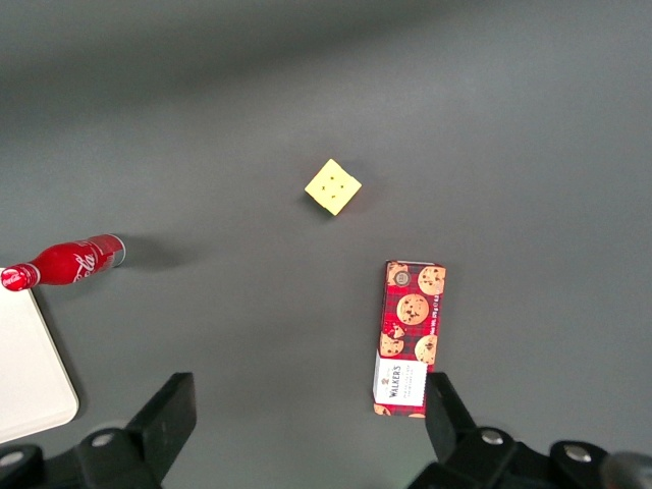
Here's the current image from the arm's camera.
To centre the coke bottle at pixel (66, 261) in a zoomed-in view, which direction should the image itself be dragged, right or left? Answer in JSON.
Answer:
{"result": "right"}
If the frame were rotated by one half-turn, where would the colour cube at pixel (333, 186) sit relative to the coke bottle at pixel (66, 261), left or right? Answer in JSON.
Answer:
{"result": "left"}
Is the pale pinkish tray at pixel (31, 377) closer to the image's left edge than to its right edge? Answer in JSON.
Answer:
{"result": "yes"}
